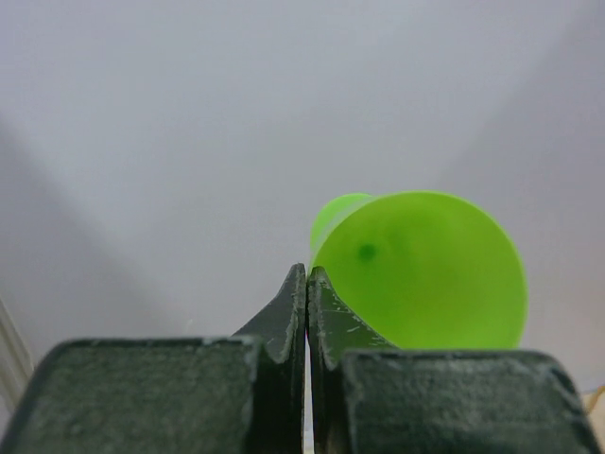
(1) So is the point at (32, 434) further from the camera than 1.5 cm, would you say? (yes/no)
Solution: Yes
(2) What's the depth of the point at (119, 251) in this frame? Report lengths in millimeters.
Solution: Estimated at 523 mm.
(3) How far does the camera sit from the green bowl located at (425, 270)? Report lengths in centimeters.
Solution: Around 17.6 cm.
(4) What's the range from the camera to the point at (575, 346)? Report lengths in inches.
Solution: 24.9 in or so.
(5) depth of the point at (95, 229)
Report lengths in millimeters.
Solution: Around 510 mm.
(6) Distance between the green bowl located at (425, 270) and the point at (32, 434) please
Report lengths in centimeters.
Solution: Around 16.6 cm.
